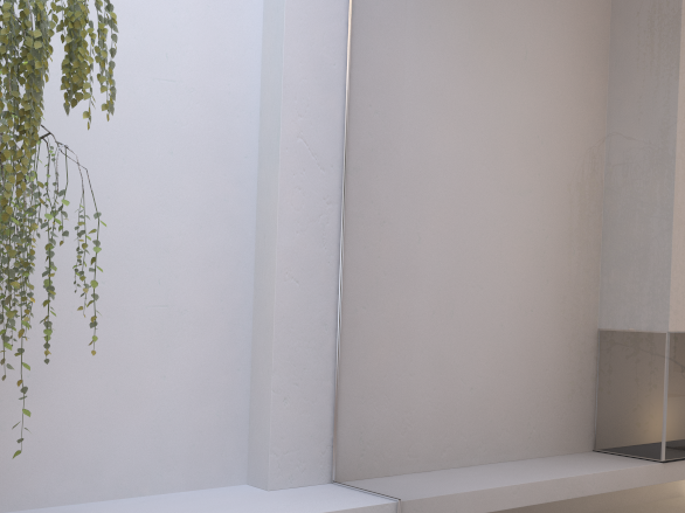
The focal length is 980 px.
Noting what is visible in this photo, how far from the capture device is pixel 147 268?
4077 mm

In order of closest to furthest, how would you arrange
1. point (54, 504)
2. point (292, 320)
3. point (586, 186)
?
1. point (586, 186)
2. point (54, 504)
3. point (292, 320)

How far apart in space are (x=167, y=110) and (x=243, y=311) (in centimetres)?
85

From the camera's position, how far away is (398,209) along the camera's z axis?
3939 mm

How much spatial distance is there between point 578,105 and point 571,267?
0.52 m

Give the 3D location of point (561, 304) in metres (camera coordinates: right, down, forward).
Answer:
(0.70, 0.15, 3.10)

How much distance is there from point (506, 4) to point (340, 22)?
1046 millimetres

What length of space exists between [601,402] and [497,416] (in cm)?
51

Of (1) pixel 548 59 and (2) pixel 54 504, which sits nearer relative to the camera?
(1) pixel 548 59

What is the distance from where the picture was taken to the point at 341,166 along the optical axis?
169 inches

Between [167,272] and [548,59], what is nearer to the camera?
[548,59]

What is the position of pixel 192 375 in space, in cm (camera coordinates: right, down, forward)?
(-57, 48, 415)

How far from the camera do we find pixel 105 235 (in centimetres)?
400

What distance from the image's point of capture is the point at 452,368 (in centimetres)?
357

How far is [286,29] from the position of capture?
419cm

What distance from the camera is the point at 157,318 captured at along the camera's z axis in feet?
13.4

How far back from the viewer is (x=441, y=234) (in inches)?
145

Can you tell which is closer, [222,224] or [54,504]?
[54,504]

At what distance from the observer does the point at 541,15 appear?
10.8ft

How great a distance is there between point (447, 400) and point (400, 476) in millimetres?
425

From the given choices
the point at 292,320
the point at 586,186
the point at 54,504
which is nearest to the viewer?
the point at 586,186

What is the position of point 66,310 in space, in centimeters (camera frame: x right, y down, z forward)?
(-98, 21, 392)

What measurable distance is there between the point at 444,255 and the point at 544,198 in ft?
1.84
